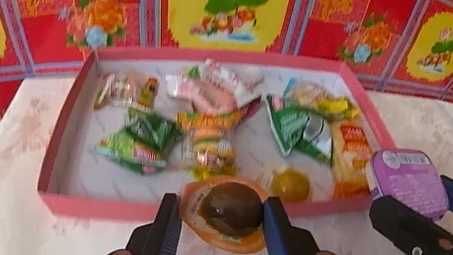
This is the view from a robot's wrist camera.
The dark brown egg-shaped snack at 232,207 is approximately 0.025 m in width.
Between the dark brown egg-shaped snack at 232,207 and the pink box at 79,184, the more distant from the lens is the pink box.
